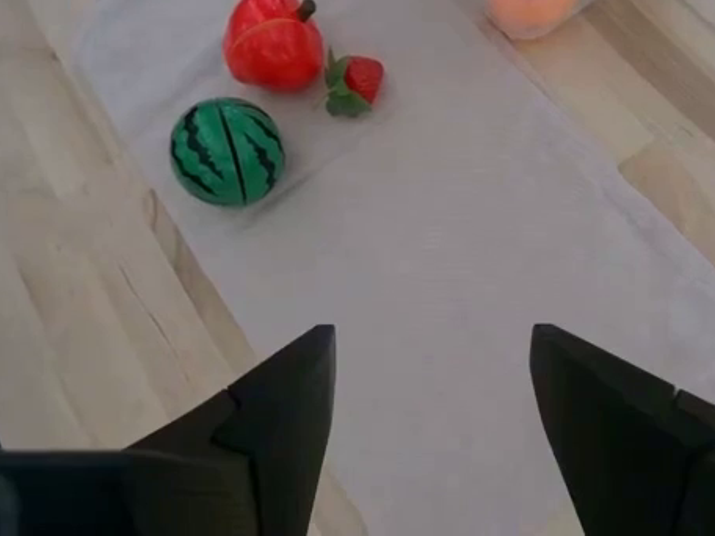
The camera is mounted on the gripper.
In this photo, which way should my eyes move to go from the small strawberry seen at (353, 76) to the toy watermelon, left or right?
left

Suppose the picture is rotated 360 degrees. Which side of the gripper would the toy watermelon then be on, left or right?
left

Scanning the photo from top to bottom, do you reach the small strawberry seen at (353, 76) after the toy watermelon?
no

